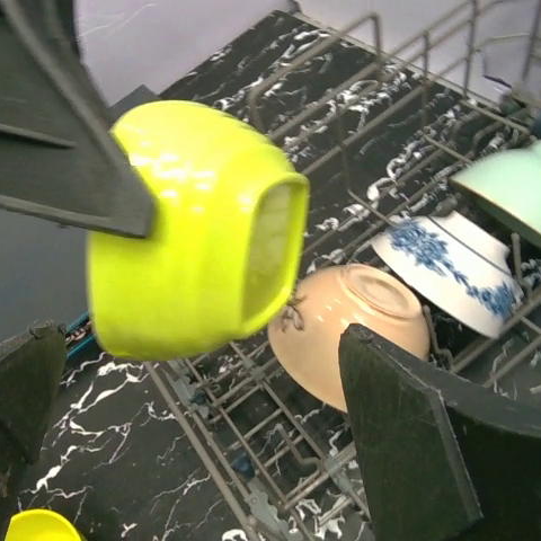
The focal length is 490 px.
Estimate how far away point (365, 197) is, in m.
0.536
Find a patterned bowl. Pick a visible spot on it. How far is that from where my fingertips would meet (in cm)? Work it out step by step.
Where the fingertips would meet: pixel (198, 333), depth ≈ 14.9 cm
Patterned bowl: pixel (440, 253), depth ≈ 34.0 cm
Forward = object depth - fingertip depth = 34.0 - 14.9 = 19.1 cm
Right of the fingertips ≈ 15.9 cm
Down from the fingertips ≈ -3.3 cm
Distance = √(forward² + right² + down²) = √(19.1² + 15.9² + (-3.3)²) = 25.1 cm
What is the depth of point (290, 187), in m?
0.187
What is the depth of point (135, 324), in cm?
16.6
